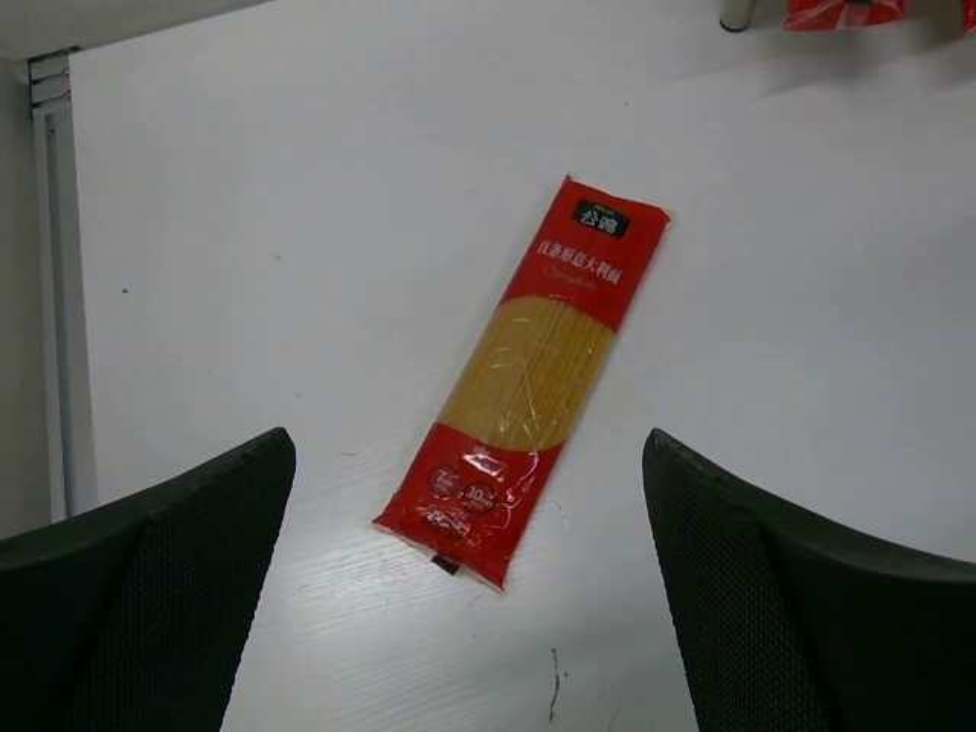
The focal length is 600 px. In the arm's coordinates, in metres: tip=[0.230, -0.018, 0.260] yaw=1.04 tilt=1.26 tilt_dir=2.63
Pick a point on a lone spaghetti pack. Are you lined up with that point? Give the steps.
Lone spaghetti pack: at (525, 374)
Spot straight below the gripper: (498, 536)
Gap right in the image: about 0.017 m
Gap up in the image: about 0.102 m
Image right, in the arm's axes = (cos(yaw), sin(yaw)) = (cos(1.04), sin(1.04)) = (0.506, 0.862)
Image up, in the arm's axes = (-sin(yaw), cos(yaw)) = (-0.862, 0.506)
Move = gap right * image right + gap up * image up = 0.017 * (0.506, 0.862) + 0.102 * (-0.862, 0.506) = (-0.079, 0.066) m
Target = tip + move = (0.230, -0.018) + (-0.079, 0.066) = (0.151, 0.048) m
Length of the move = sqrt((-0.079)^2 + 0.066^2) = 0.103 m
Lined up (within 0.02 m)? 0.103 >= 0.02, so no
